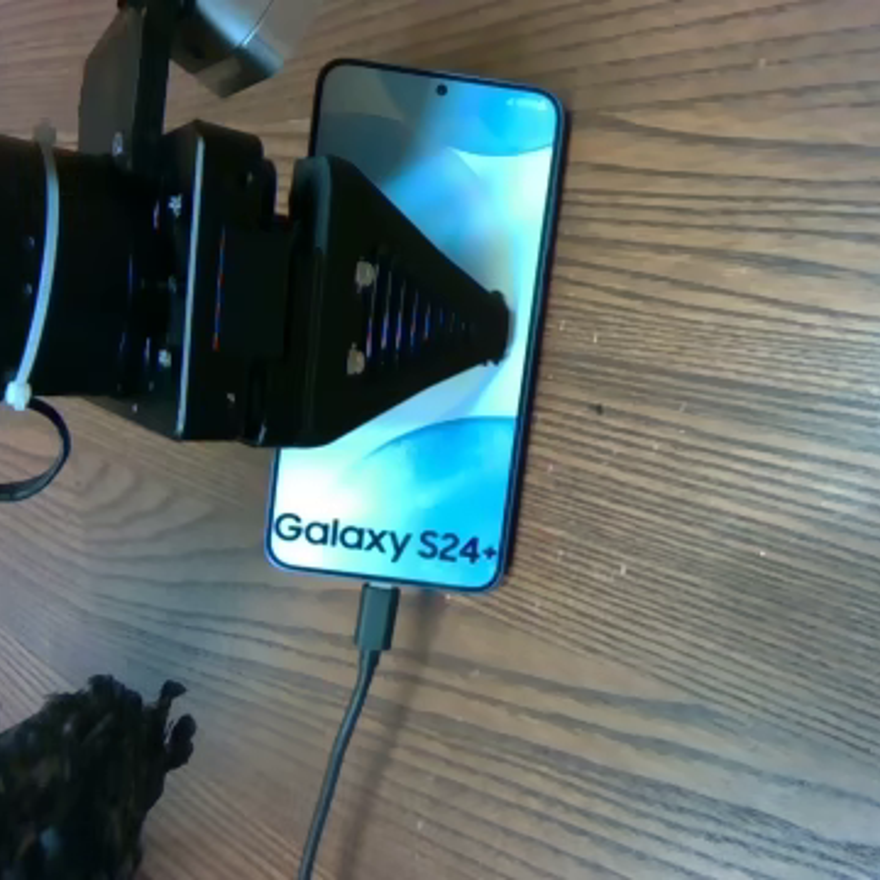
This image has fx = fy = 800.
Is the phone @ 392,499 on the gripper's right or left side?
I'm going with left.
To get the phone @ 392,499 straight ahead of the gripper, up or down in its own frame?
Move down.
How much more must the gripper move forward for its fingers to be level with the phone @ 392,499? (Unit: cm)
Looks like 15 centimetres.
